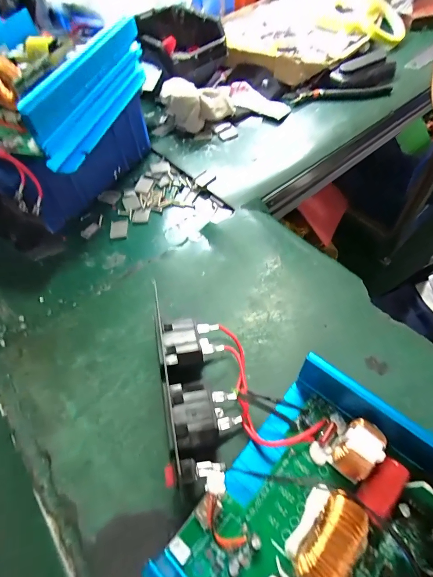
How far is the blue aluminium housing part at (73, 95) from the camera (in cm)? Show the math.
Endpoints: (35, 142), (141, 50)
Physical size ≈ 13.7 cm
Size in pixels = √((141 - 35)² + (142 - 50)²) = 140 px
Focal length ≈ 310 px
Depth = focal length · physical size / size in pixels = 310 · 13.7 / 140 = 30.3 cm
